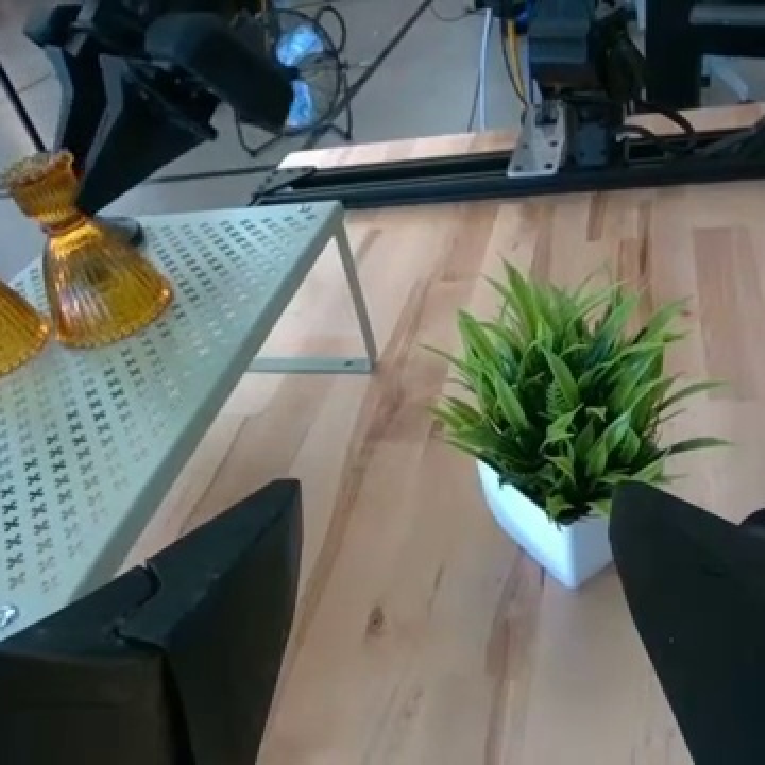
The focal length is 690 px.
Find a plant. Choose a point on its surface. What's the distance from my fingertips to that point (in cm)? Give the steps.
Where the fingertips would meet: at (461, 509), depth ≈ 11.0 cm
Plant: at (557, 368), depth ≈ 27.3 cm
Ahead = object depth − fingertip depth = 27.3 − 11.0 = 16.3 cm
Right of the fingertips ≈ 5.4 cm
Down from the fingertips ≈ -2.7 cm
Total distance = √(ahead² + right² + down²) = √(16.3² + 5.4² + (-2.7)²) = 17.4 cm
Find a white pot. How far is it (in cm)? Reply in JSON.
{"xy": [572, 551], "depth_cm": 32.0}
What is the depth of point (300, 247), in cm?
41.0
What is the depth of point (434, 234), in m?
0.667
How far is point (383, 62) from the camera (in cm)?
408.7
